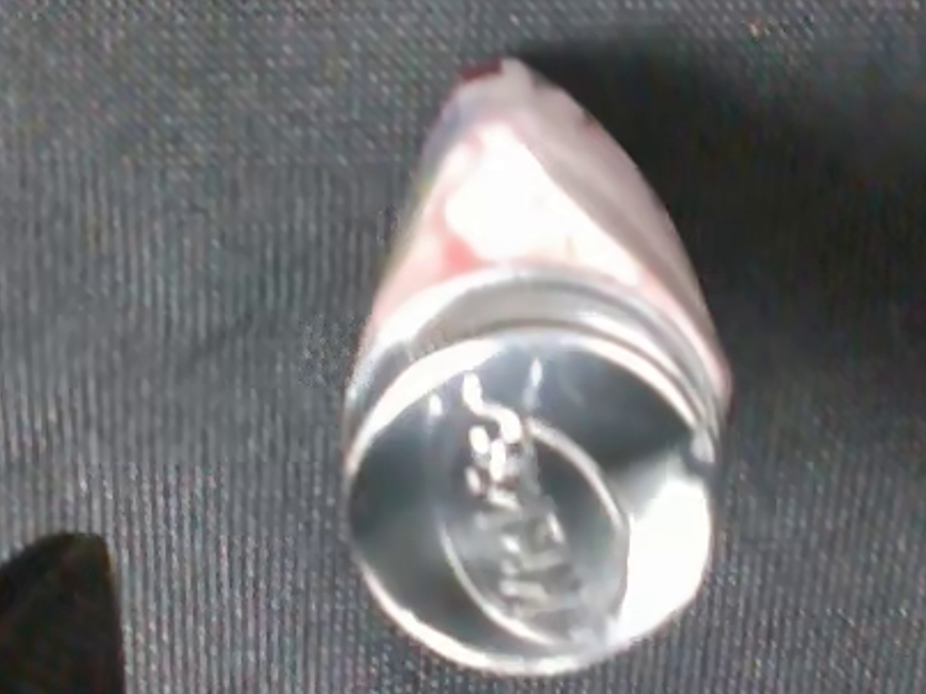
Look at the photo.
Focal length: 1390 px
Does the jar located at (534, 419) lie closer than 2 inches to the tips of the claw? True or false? True.
